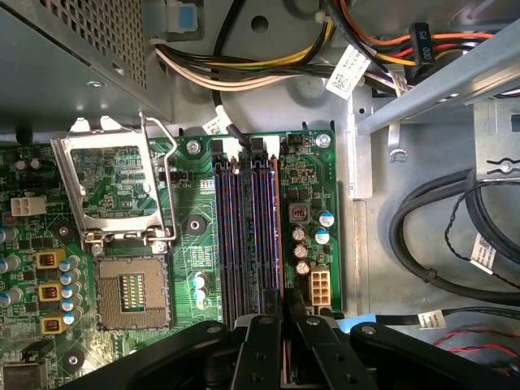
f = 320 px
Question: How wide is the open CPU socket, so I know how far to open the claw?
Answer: ~4.1 cm.

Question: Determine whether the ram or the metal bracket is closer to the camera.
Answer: The metal bracket.

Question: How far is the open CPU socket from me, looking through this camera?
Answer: ~18.2 cm.

